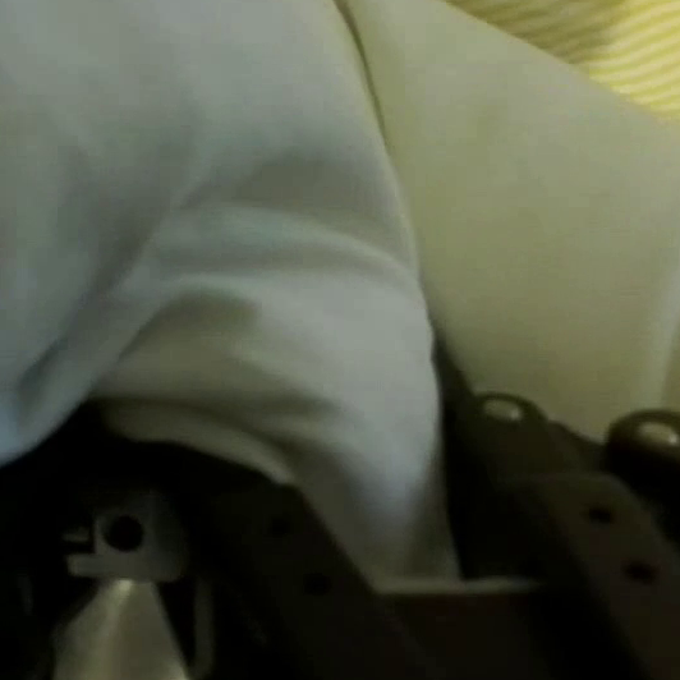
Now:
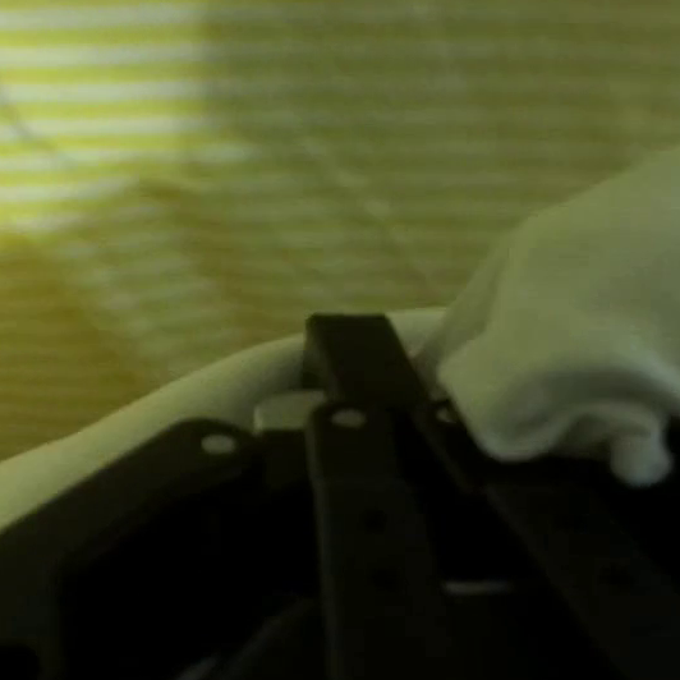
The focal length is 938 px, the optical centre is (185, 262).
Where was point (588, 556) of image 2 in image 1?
on the gripper
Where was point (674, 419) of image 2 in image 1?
moved
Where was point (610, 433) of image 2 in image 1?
on the gripper
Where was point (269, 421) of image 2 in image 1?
on the gripper
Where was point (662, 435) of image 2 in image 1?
on the gripper
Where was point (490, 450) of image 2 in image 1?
on the gripper
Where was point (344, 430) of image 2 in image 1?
on the gripper
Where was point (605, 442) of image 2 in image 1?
on the gripper
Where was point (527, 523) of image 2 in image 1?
on the gripper
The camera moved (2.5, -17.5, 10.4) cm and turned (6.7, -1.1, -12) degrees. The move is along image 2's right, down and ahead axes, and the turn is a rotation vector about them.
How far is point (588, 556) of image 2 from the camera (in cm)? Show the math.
Match in image 1: it moves with the camera, so can't triangulate
Depth by eye ~ 9.2 cm
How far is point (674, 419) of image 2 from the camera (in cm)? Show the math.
Match in image 1: it moved, so can't triangulate
Depth by eye ~ 11.9 cm
